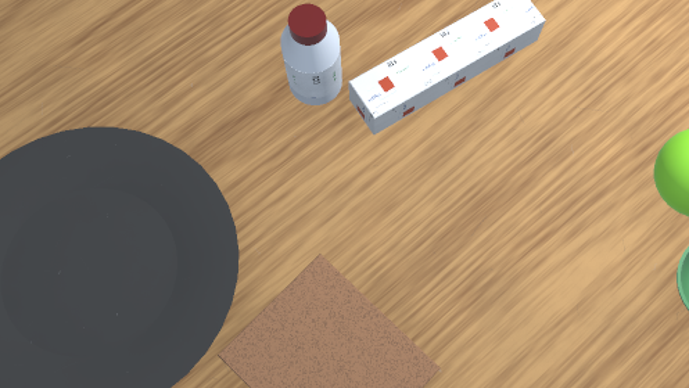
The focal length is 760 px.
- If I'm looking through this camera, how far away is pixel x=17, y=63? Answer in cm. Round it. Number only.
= 71
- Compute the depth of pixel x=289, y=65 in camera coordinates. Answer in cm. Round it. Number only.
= 64
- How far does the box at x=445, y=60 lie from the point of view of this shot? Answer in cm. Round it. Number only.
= 66
